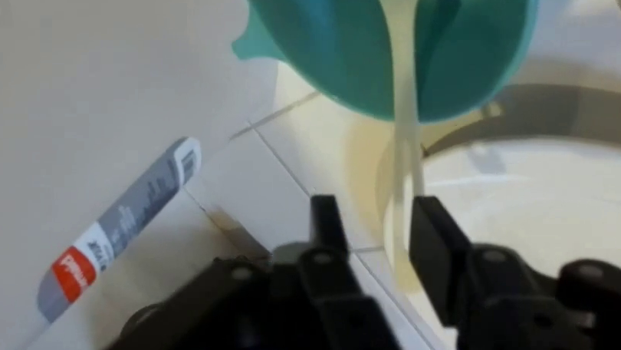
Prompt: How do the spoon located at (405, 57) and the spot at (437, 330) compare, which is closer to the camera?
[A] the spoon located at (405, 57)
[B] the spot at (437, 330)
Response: [A] the spoon located at (405, 57)

